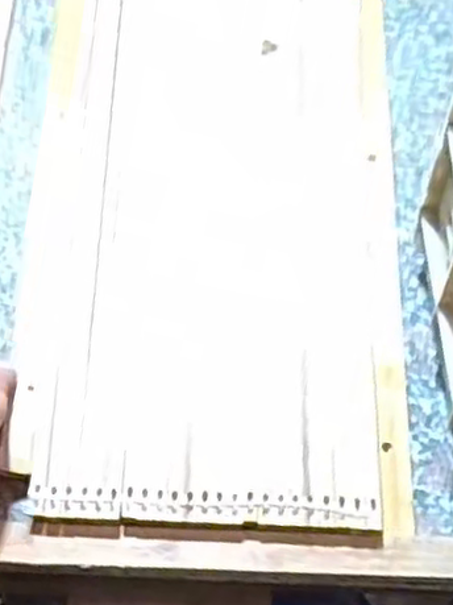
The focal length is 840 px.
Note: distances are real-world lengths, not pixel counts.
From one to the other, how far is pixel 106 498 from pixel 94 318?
0.488 feet

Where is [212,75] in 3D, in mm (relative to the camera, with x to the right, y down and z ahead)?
(-13, -197, 800)

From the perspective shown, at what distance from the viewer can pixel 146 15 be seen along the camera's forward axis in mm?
838

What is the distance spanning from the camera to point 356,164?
757 millimetres

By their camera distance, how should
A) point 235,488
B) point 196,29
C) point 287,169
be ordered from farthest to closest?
1. point 196,29
2. point 287,169
3. point 235,488

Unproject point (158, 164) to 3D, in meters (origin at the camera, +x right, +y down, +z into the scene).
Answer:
(-0.058, -0.114, 0.746)

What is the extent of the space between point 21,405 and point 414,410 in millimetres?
301

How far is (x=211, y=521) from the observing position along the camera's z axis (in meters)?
0.582

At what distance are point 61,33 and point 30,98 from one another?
63 millimetres

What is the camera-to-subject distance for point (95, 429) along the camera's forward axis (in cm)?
61.1

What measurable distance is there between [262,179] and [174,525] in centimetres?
30.7

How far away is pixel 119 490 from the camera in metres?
0.588

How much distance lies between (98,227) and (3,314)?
4.17 inches

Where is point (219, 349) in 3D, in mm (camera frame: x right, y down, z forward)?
(-6, 38, 650)

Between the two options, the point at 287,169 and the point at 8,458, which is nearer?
the point at 8,458

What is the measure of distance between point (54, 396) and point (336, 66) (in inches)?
15.74

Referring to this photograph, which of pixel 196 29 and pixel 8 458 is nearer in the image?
pixel 8 458

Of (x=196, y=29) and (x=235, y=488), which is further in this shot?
(x=196, y=29)

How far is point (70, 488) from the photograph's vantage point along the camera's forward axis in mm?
586

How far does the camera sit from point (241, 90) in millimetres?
789

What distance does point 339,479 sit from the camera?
59.6 cm

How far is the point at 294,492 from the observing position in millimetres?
590

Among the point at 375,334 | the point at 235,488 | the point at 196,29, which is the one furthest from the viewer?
the point at 196,29
